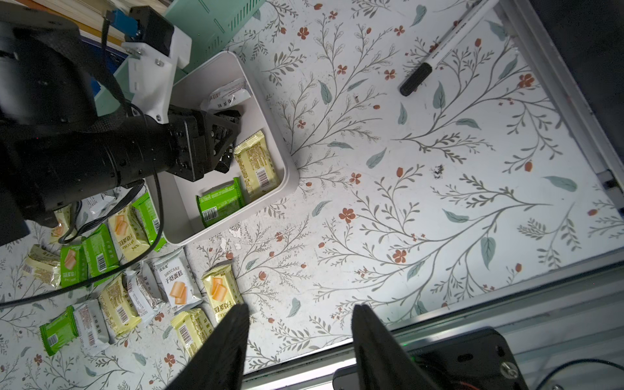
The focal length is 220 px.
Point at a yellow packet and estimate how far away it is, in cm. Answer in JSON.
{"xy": [256, 165], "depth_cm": 30.4}
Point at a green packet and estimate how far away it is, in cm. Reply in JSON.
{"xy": [219, 202], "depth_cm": 31.3}
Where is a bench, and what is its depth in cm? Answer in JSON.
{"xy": [405, 202], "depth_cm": 27.4}
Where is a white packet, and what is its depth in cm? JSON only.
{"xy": [227, 96], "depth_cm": 30.6}
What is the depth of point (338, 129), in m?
0.298
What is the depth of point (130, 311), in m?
0.342
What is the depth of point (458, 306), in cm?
25.5
